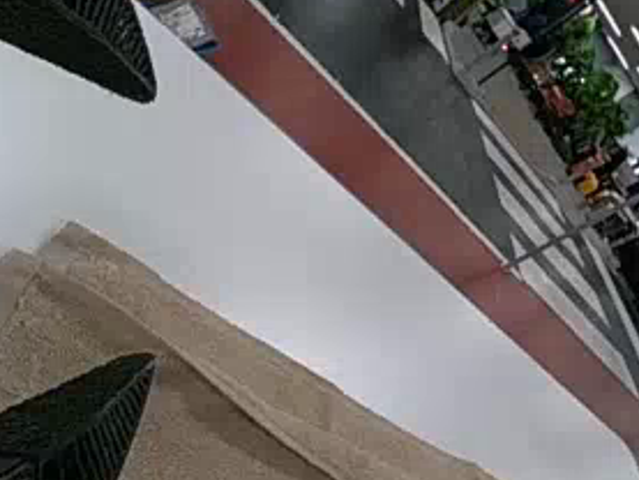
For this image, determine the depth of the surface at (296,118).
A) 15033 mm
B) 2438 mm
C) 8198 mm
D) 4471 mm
B) 2438 mm
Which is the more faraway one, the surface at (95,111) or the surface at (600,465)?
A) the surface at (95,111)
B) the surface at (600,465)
B) the surface at (600,465)
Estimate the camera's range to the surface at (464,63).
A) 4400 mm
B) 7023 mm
B) 7023 mm
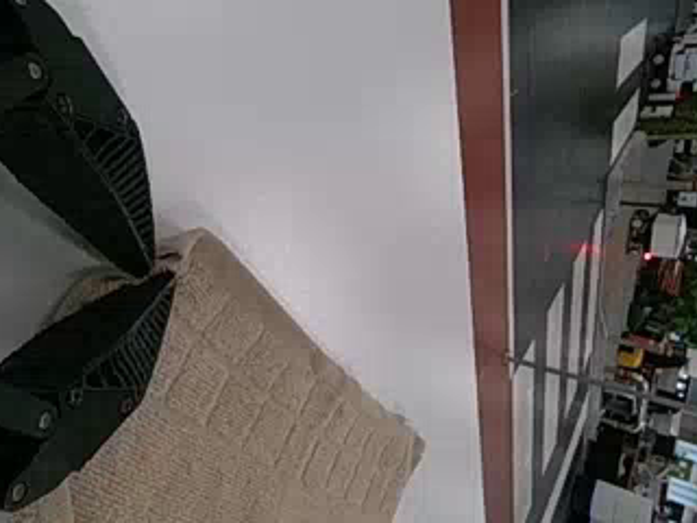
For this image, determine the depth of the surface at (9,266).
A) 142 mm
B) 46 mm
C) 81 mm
A) 142 mm
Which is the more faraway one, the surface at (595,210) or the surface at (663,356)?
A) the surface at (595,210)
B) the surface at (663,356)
B) the surface at (663,356)
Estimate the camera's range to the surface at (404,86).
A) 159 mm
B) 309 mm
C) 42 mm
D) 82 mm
B) 309 mm
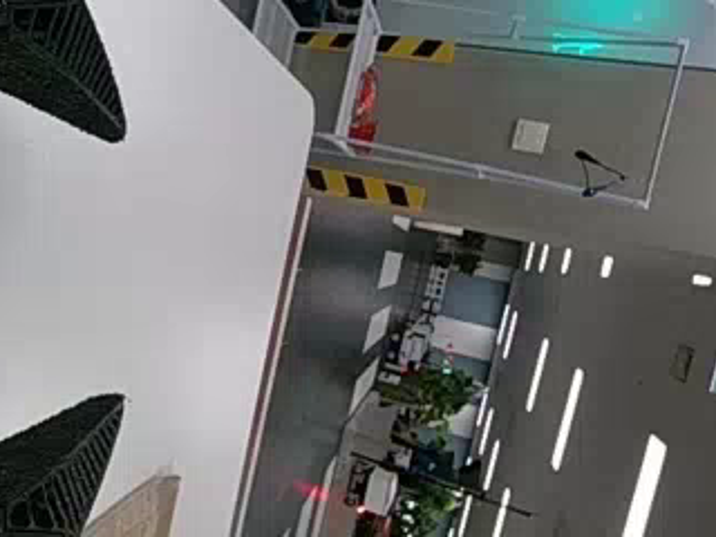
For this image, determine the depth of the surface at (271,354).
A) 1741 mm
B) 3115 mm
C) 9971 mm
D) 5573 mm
B) 3115 mm
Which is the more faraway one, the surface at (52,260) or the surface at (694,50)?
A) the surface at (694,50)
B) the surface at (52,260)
A) the surface at (694,50)
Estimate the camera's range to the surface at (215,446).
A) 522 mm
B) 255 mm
A) 522 mm
